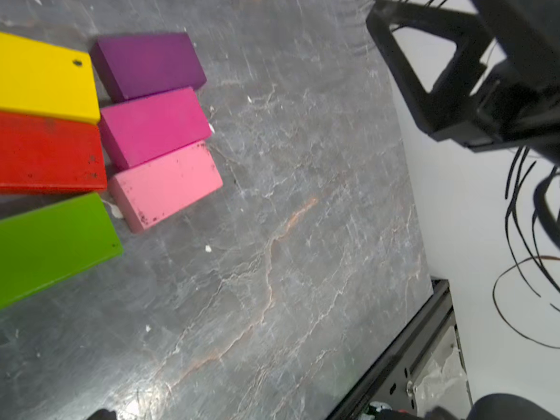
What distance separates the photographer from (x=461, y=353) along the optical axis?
512 mm

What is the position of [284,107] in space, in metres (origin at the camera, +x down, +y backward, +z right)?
(-0.082, -0.286, 0.003)

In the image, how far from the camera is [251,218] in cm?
23.5

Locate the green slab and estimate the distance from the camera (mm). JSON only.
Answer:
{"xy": [26, 254], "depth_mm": 123}

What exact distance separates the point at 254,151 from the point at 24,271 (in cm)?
16.5

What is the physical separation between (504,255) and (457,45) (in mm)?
362

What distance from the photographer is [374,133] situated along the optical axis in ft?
1.35

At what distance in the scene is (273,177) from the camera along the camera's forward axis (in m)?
0.26

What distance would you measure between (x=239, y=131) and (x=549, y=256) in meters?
0.45

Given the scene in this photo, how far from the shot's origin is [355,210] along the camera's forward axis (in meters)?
0.35

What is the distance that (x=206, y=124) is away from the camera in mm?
202

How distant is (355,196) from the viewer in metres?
0.35

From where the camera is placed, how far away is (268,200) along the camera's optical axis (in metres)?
0.25

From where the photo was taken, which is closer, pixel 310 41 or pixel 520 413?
pixel 520 413

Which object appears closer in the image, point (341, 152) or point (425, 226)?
point (341, 152)

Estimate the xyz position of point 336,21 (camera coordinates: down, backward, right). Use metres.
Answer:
(-0.197, -0.383, 0.062)

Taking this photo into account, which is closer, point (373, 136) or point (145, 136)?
point (145, 136)

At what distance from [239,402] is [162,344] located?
68mm
